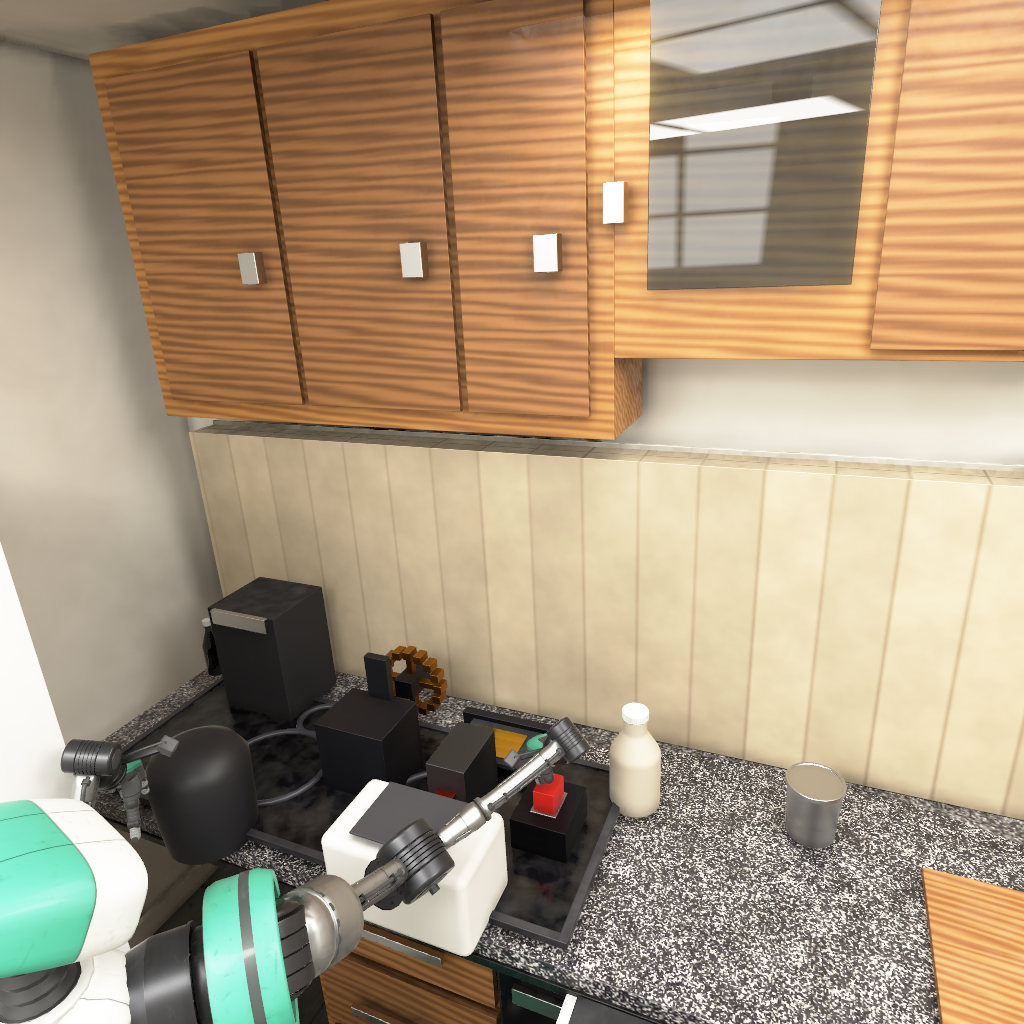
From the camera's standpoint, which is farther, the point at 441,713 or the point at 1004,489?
the point at 441,713

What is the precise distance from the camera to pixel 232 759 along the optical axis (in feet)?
4.86

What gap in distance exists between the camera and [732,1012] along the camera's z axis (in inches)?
45.13

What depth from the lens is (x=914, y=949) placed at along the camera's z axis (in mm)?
1231

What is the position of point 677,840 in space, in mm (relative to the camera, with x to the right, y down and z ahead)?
(343, 680, 1481)

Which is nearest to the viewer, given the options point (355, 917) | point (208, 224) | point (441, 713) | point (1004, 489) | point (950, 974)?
point (355, 917)

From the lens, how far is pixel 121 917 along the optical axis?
2.294 feet

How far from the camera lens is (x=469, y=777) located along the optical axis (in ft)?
4.84

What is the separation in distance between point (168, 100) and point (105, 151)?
1.637 ft

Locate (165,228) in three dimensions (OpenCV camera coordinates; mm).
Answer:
(-851, -697, 1758)

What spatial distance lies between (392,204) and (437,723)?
1.27 metres

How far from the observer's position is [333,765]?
1627 mm

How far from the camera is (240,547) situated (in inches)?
84.19

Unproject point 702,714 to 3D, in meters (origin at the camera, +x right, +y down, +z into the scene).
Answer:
(0.453, 0.482, 1.702)

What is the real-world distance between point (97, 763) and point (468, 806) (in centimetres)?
56.9

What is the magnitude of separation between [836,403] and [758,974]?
110.5cm

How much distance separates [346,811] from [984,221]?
148.9 centimetres

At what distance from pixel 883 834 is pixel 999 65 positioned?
1.38 metres

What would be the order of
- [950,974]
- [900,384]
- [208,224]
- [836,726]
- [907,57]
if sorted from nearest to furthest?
[907,57] < [950,974] < [900,384] < [836,726] < [208,224]

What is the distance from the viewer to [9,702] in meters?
1.06

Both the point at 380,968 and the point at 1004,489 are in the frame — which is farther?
the point at 380,968

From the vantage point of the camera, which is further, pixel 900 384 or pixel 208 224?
pixel 208 224

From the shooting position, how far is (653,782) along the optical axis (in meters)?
1.52
